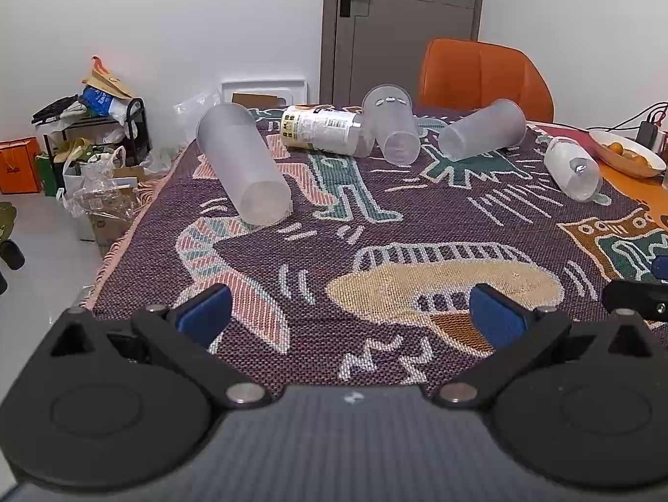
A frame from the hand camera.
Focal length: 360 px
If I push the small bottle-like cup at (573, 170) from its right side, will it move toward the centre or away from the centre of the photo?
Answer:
toward the centre
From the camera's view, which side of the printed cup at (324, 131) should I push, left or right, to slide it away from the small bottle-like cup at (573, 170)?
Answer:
right
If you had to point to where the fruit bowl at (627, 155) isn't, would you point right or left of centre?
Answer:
left
